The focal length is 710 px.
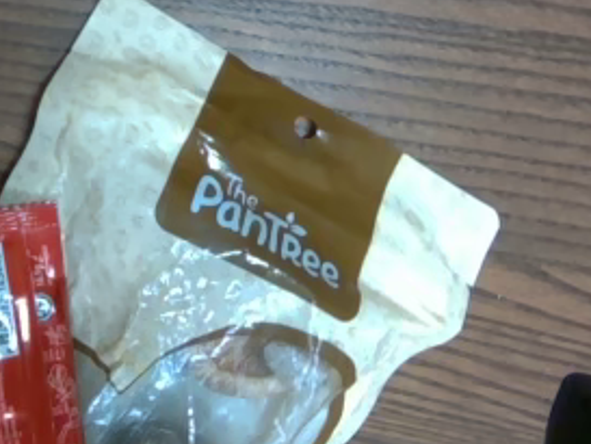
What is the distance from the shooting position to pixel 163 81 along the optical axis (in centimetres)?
21.0

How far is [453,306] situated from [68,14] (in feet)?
0.52

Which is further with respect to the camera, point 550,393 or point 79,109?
point 550,393

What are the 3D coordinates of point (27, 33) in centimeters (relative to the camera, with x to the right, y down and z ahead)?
(-8.3, -5.8, 20.4)

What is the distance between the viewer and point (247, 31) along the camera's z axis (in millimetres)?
227

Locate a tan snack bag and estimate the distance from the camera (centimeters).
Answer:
[291,252], 21.3 centimeters

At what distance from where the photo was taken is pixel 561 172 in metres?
0.27

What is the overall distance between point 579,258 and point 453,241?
53 mm

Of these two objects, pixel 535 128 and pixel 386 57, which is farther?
pixel 535 128

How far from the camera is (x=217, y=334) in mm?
209

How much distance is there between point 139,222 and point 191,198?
16mm

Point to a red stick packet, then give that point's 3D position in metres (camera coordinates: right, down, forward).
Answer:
(18,382), at (-0.076, 0.044, 0.187)

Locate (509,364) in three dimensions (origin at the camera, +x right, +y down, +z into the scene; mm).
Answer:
(73, 50, 271)

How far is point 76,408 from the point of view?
195mm

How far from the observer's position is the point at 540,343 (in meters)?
0.27

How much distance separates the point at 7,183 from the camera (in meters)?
0.20

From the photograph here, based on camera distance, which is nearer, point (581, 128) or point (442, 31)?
point (442, 31)

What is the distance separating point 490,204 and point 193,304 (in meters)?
0.12

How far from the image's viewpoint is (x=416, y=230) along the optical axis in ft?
0.80
